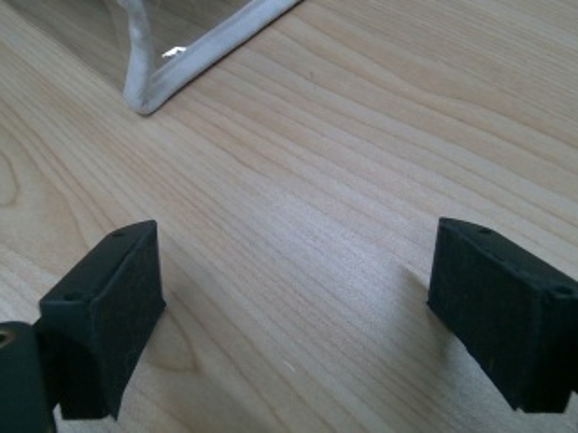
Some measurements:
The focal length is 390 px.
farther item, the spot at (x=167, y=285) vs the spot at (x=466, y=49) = the spot at (x=466, y=49)
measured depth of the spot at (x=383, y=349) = 4 in
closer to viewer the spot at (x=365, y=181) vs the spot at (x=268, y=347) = the spot at (x=268, y=347)
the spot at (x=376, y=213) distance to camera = 5 in
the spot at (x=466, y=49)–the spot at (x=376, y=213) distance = 4 in
